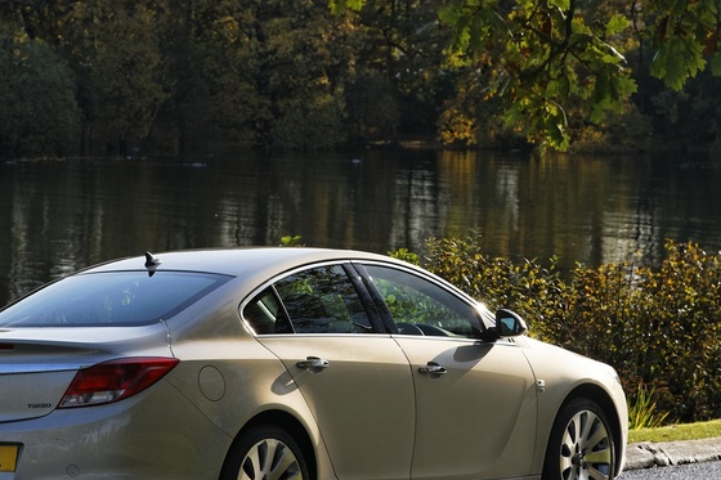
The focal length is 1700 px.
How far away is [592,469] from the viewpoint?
9959mm

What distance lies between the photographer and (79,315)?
8.07m

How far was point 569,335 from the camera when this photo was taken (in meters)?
18.9

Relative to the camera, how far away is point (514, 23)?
44.4 feet

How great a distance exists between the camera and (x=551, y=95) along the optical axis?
13.4 m

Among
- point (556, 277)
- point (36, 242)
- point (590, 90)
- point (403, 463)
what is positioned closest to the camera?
point (403, 463)

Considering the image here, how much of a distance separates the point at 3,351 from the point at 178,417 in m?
0.87

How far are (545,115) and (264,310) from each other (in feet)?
19.0

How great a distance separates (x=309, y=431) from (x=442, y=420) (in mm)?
1107

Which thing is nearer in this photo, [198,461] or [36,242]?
[198,461]

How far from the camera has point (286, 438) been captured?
26.4 feet

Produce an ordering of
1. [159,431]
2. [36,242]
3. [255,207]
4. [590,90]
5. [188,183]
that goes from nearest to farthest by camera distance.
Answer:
[159,431], [590,90], [36,242], [255,207], [188,183]

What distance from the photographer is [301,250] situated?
8981 millimetres

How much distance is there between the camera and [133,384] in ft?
24.4

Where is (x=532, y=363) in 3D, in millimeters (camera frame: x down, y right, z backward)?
(698, 971, -9645)

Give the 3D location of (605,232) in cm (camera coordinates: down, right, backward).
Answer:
(-23, 716, -4986)

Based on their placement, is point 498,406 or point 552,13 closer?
point 498,406

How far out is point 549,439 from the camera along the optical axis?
31.8 feet

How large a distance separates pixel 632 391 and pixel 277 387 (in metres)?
10.8

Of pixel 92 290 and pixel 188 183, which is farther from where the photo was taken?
pixel 188 183

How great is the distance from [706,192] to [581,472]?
59.8 meters

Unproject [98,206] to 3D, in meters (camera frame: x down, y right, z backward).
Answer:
(-1.11, -8.65, -56.12)

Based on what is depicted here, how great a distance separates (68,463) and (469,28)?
221 inches
